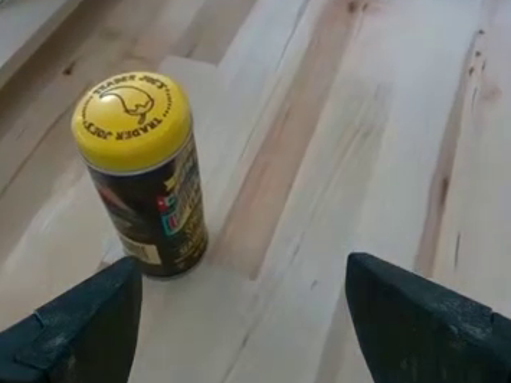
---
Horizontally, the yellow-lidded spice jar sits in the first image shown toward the left.
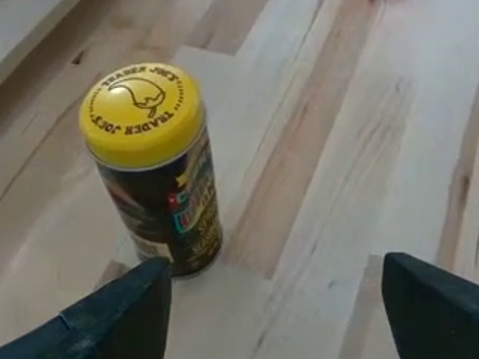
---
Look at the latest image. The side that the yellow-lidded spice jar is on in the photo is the left.
